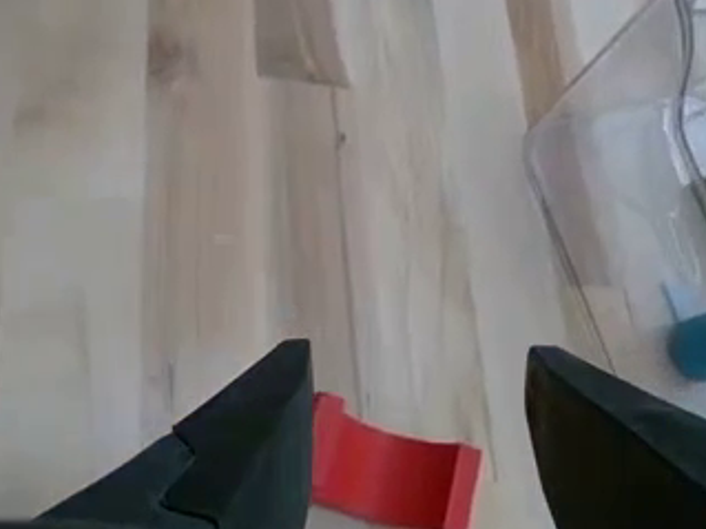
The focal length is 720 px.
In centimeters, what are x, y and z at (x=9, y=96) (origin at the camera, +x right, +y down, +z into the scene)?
(-11.8, -5.8, 24.7)

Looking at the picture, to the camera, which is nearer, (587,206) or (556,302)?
(556,302)

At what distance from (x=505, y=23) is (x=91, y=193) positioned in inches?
8.68

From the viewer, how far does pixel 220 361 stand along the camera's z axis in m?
0.247

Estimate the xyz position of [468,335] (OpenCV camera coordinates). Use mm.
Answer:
(46, 28, 288)

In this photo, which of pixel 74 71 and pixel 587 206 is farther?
pixel 587 206

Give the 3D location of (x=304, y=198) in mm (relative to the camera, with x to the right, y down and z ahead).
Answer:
(-19, -26, 279)

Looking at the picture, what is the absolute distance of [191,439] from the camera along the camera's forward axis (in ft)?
0.243

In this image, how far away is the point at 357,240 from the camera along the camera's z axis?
0.927 ft

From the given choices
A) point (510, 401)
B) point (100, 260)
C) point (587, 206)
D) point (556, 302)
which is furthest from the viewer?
point (587, 206)

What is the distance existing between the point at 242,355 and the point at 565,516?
0.172 m

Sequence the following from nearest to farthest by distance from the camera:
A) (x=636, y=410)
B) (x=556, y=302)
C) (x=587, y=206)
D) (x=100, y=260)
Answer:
(x=636, y=410)
(x=100, y=260)
(x=556, y=302)
(x=587, y=206)

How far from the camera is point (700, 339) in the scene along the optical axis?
315mm

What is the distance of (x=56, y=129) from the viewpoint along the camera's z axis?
0.820 feet

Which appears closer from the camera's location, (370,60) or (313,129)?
(313,129)

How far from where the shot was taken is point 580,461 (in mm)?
85

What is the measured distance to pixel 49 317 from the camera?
23.0 cm

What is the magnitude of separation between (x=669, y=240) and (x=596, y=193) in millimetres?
46

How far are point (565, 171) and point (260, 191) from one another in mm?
152

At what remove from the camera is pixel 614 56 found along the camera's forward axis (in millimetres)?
291

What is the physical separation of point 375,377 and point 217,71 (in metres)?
0.134

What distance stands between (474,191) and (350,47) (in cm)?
8.3

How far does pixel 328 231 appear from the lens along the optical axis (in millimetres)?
279
